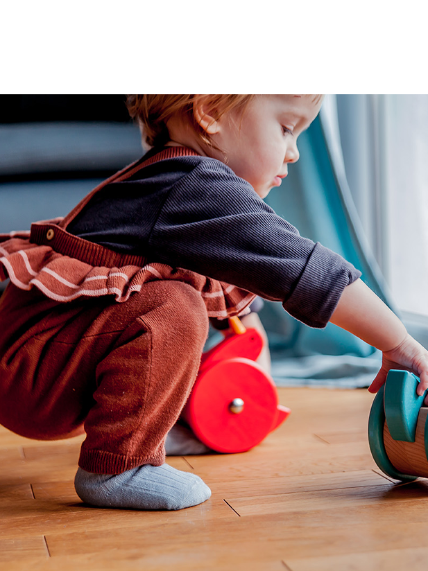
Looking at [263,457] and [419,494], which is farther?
[263,457]

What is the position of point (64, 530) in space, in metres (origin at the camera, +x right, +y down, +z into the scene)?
(-0.11, 0.19, 0.65)

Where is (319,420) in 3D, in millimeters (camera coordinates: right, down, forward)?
(128, 164, 1034)

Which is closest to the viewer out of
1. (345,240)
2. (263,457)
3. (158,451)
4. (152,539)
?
(152,539)

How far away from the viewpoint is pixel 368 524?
62cm

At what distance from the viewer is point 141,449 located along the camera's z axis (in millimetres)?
712

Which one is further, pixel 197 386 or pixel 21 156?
pixel 21 156

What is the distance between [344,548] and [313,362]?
0.77m

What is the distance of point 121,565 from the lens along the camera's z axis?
563 millimetres

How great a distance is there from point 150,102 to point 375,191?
34.3 inches

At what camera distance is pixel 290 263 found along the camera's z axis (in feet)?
2.22

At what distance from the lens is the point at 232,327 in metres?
0.93

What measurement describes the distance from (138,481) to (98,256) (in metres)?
0.19

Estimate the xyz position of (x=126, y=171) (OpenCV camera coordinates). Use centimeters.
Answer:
(-8, -10, 78)

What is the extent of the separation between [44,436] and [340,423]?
0.38m

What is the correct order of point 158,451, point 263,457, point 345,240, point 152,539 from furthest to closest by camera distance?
1. point 345,240
2. point 263,457
3. point 158,451
4. point 152,539

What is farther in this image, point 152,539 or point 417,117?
point 417,117

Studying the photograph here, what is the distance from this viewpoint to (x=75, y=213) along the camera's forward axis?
775 millimetres

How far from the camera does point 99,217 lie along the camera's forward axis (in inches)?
29.8

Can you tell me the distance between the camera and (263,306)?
4.93 ft

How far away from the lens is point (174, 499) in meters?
0.69

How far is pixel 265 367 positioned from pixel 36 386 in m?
0.38

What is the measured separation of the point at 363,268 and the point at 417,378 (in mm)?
679
